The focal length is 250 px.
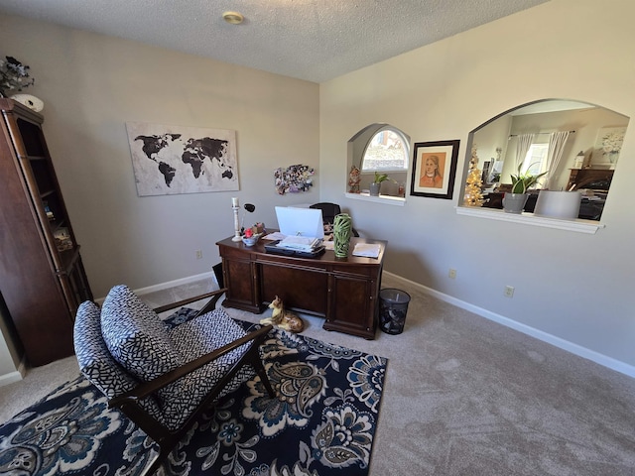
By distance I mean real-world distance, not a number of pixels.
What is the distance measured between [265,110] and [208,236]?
1.87 metres

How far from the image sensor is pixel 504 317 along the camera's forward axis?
246 centimetres

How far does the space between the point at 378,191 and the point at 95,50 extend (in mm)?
3302

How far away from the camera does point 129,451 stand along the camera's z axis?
1.37 meters

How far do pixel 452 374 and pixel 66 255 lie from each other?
3.36 metres

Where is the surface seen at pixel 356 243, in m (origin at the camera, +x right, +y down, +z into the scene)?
(0.39, 0.05, 2.49)

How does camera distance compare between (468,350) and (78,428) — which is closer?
(78,428)

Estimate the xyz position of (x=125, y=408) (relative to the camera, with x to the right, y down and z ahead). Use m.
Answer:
(-0.79, 0.70, 1.04)

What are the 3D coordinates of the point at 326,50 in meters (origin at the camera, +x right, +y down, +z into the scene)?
(0.10, -2.00, 2.67)

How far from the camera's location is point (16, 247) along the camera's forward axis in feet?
5.63

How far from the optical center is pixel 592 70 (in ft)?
5.73

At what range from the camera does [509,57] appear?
2.08 meters

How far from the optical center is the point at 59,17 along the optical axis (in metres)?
2.07

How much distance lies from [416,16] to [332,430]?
3087 mm

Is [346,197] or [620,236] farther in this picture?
[346,197]

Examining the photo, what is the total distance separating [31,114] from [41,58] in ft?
2.27

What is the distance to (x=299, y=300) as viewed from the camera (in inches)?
97.2

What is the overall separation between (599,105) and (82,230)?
4542 mm

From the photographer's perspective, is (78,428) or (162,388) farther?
(78,428)

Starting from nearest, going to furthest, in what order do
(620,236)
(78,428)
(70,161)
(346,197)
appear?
(78,428), (620,236), (70,161), (346,197)

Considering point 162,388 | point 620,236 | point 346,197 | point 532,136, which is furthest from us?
point 532,136

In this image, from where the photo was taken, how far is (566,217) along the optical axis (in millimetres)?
2059

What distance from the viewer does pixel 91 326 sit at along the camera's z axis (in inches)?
46.4
